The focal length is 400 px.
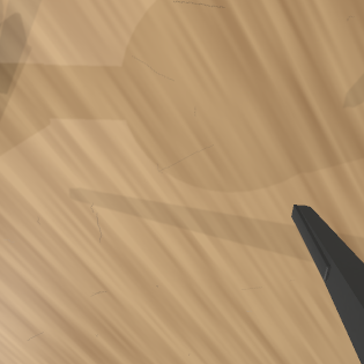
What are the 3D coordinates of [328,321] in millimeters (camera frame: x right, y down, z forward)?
(59, 56, 175)

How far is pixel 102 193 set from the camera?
0.139 metres

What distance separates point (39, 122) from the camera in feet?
0.405

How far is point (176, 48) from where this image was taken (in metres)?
0.113

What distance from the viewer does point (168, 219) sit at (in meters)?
0.146

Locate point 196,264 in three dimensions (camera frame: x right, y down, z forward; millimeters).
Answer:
(5, 31, 157)

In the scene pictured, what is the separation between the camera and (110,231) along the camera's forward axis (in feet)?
0.484

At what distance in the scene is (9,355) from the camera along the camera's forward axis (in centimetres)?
18.1

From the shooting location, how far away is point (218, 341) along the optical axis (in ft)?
0.591

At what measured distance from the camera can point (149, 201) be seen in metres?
0.141

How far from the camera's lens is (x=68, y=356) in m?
0.183
